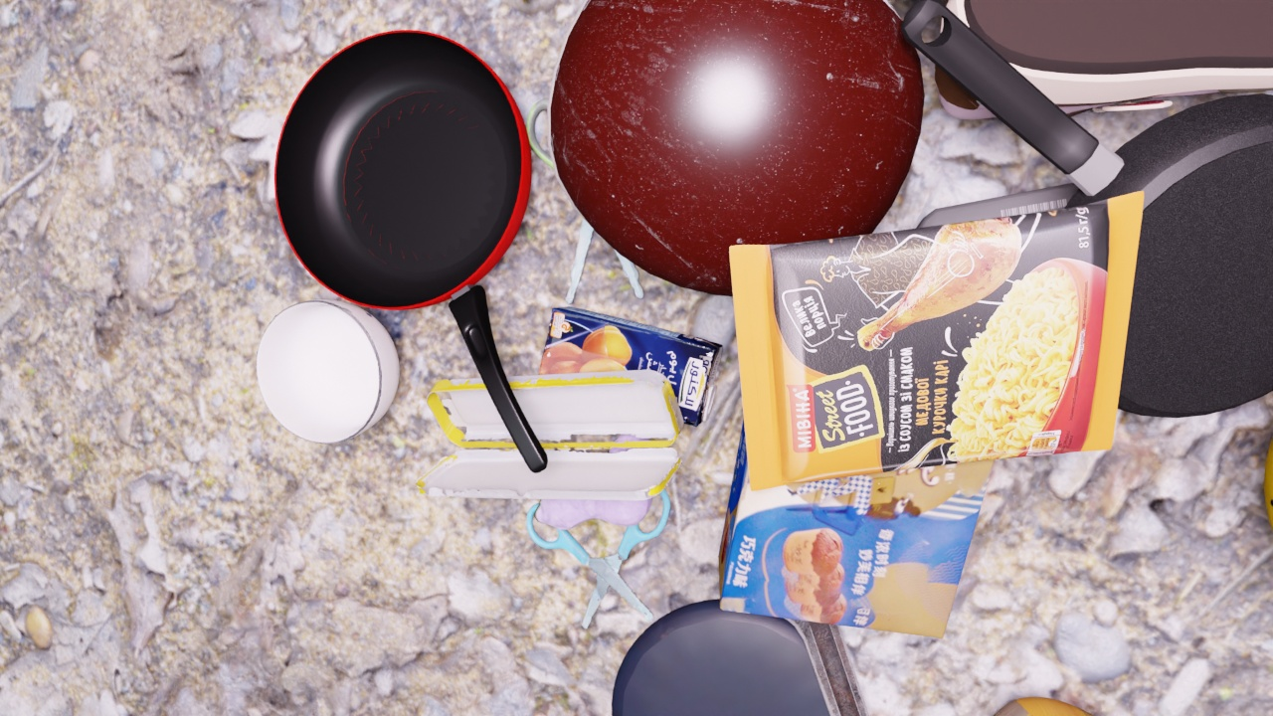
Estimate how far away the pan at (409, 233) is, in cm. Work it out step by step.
Edge pixels: (354, 42), (542, 468)
True size ≈ 35.0 cm
Size in the image = sqrt((542 - 354)^2 + (468 - 42)^2) = 466 px
Focal length ≈ 910 px
Depth = focal length * true size / size in the image = 910 * 35.0 / 466 = 68.3 cm
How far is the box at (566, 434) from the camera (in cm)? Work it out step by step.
Edge pixels: (434, 418), (681, 419)
True size ≈ 18.2 cm
Size in the image = sqrt((681 - 434)^2 + (419 - 418)^2) = 247 px
Depth = focal length * true size / size in the image = 910 * 18.2 / 247 = 67.1 cm
